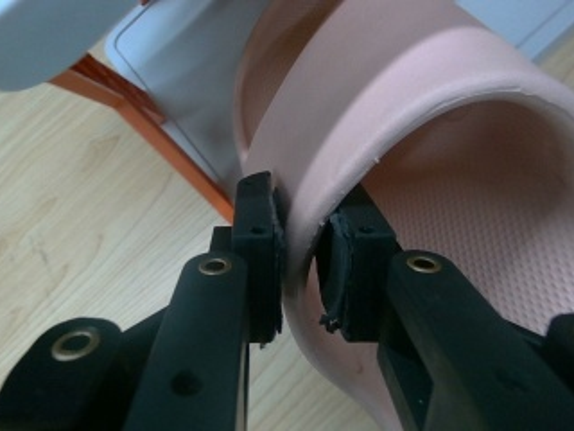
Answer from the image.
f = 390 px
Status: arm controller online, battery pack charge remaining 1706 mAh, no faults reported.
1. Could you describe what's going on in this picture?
A black two-jawed gripper is pinching the edge of a pink, slipper-like item over a light wooden surface. Behind it are some pale bluish-white and orange-brown objects, only partly in view.
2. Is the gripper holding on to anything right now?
Yes, its black jaws are closed around the edge of a pink slipper's strap.
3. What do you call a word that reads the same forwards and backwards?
A word that reads the same in both directions is called a palindrome.
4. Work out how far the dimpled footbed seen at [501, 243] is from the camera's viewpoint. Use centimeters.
15.0 cm.
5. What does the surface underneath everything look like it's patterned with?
Pale wood grain
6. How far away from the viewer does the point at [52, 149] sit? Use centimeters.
30.0 cm.
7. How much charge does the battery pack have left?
1706 mAh
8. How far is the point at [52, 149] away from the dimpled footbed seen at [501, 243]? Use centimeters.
31.3 cm.
